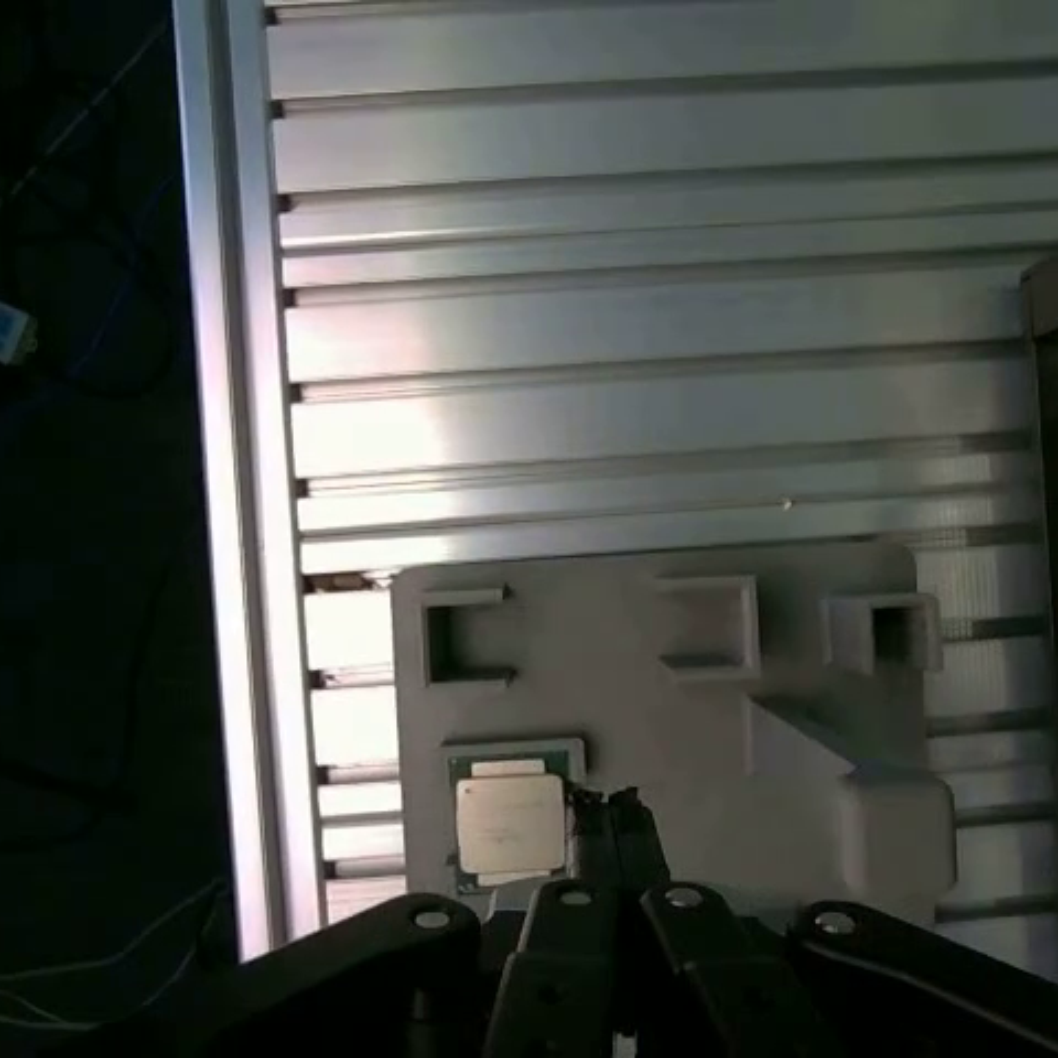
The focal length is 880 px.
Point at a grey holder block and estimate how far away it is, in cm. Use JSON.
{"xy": [869, 629], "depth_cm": 32.0}
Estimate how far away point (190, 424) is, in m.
1.177
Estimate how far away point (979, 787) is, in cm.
36.6
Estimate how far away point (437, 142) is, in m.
0.363
